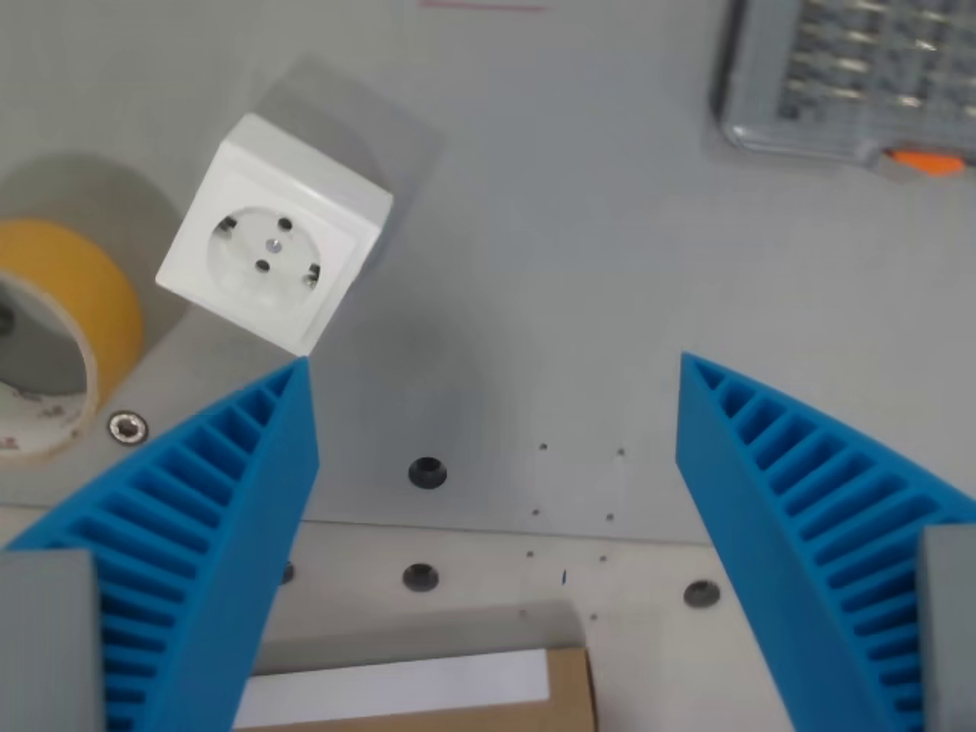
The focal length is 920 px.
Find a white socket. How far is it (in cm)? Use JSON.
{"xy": [282, 224], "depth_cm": 34.2}
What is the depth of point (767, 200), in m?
0.37
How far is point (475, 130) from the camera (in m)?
0.36
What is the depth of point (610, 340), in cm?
40.0
